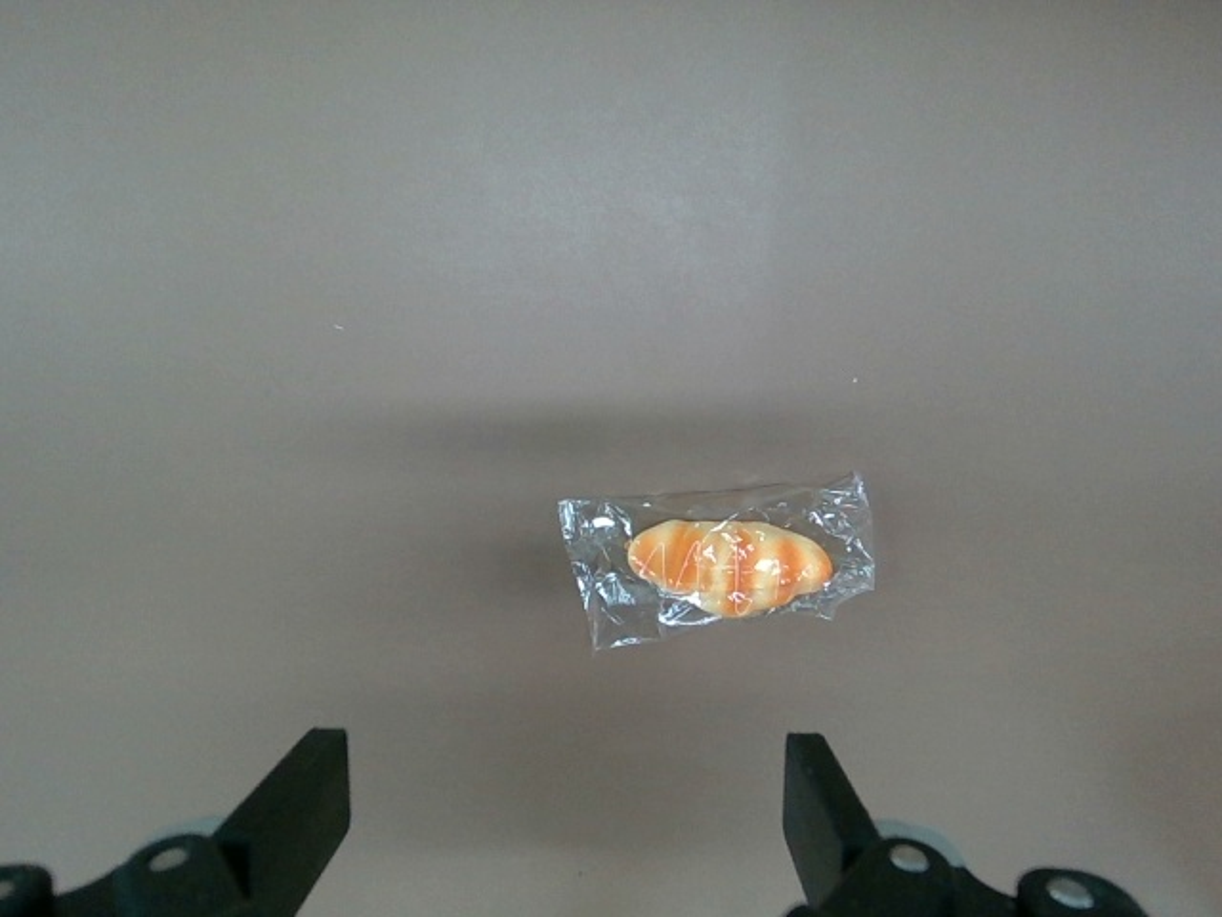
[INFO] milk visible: No.
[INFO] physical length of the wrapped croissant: 202 millimetres.
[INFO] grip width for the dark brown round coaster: Dark brown round coaster not visible.
